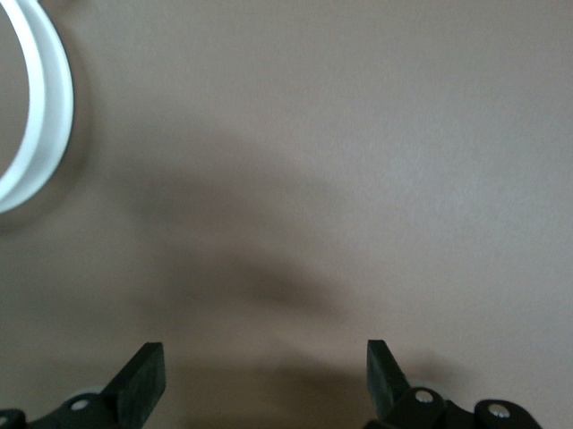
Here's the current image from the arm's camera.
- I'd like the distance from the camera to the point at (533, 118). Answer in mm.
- 196 mm.
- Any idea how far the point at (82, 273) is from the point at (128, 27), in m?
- 0.153 m.
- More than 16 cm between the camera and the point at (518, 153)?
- Yes.
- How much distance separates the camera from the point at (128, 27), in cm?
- 19.7 cm.
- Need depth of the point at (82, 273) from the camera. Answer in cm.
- 22.1 cm.
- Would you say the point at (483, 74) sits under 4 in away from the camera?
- No.
